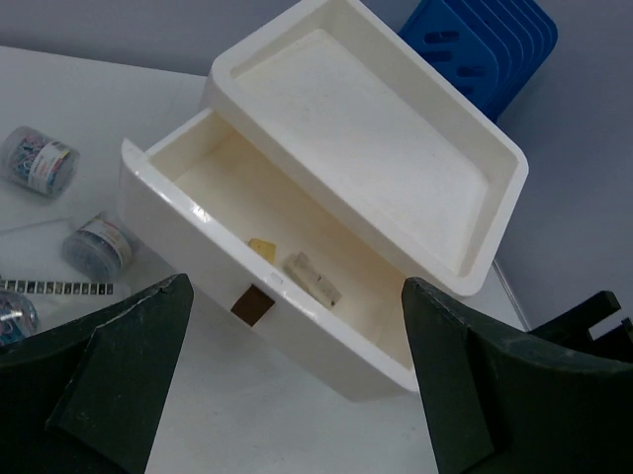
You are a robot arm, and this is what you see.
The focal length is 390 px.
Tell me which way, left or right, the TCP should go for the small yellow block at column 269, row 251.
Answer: Left
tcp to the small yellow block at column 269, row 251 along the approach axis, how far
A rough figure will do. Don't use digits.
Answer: Twelve centimetres
